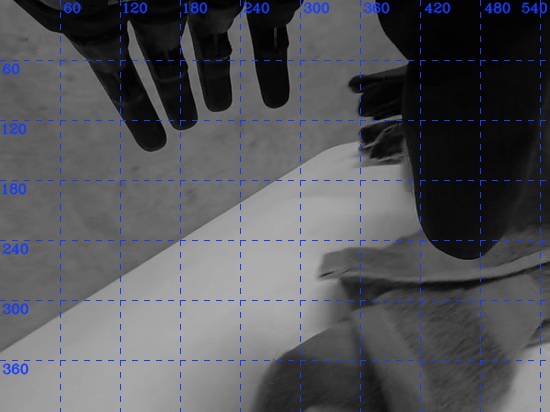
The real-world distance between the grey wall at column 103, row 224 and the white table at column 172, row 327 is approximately 337 millimetres.
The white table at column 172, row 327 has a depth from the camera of 365 millimetres.
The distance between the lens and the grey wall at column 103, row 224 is 614 millimetres.
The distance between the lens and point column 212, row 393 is 255 millimetres.
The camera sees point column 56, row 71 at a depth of 569 millimetres.
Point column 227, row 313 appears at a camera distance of 347 millimetres.
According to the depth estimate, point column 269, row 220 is 569 millimetres from the camera.
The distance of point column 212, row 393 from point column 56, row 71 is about 588 millimetres.
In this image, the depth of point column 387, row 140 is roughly 580 millimetres.
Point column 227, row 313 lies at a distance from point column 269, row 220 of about 242 millimetres.
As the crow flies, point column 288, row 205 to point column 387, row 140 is 206 millimetres.
